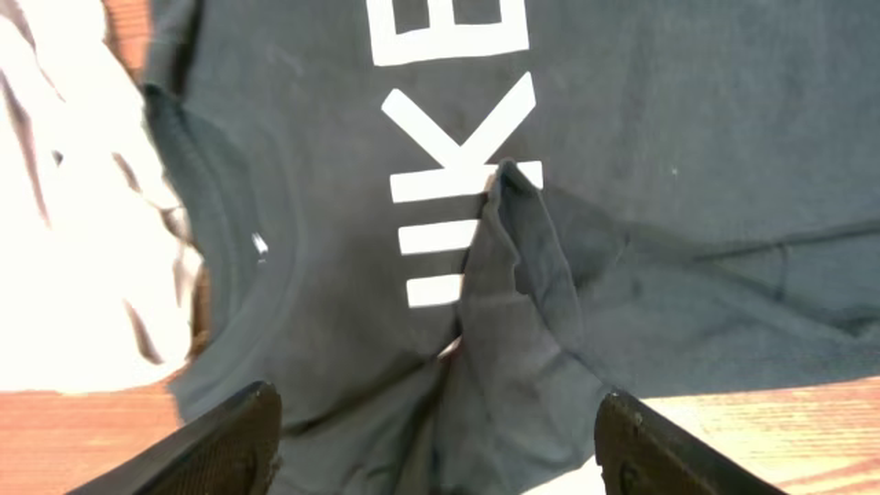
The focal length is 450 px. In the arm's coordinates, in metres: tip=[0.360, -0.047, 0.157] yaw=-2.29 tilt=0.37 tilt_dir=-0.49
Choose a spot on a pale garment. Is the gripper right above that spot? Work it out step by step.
Pale garment: pixel (69, 235)
Where the gripper would land: (465, 280)
Gap right in the image ≈ -0.211 m
Gap up in the image ≈ 0.025 m
Image right, in the arm's axes = (cos(yaw), sin(yaw)) = (cos(-2.29), sin(-2.29)) = (-0.659, -0.752)
Image up, in the arm's axes = (-sin(yaw), cos(yaw)) = (0.752, -0.659)
Move = gap right × image right + gap up × image up = -0.211 × (-0.659, -0.752) + 0.025 × (0.752, -0.659) = (0.158, 0.142) m
New position = tip + move = (0.360, -0.047) + (0.158, 0.142) = (0.518, 0.095) m
Distance to move = √(0.158² + 0.142²) = 0.212 m
Lined up (within 0.02 m)? 0.212 ≥ 0.02, so no
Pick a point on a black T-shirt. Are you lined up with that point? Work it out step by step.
Black T-shirt: pixel (660, 206)
Where the gripper would land: (465, 280)
Gap right in the image ≈ 0.106 m
Gap up in the image ≈ 0.043 m
Image right, in the arm's axes = (cos(yaw), sin(yaw)) = (cos(-2.29), sin(-2.29)) = (-0.659, -0.752)
Image up, in the arm's axes = (-sin(yaw), cos(yaw)) = (0.752, -0.659)
Move = gap right × image right + gap up × image up = 0.106 × (-0.659, -0.752) + 0.043 × (0.752, -0.659) = (-0.038, -0.108) m
New position = tip + move = (0.360, -0.047) + (-0.038, -0.108) = (0.322, -0.155) m
Distance to move = √((-0.038)² + (-0.108)²) = 0.114 m
Lined up (within 0.02 m)? 0.114 ≥ 0.02, so no
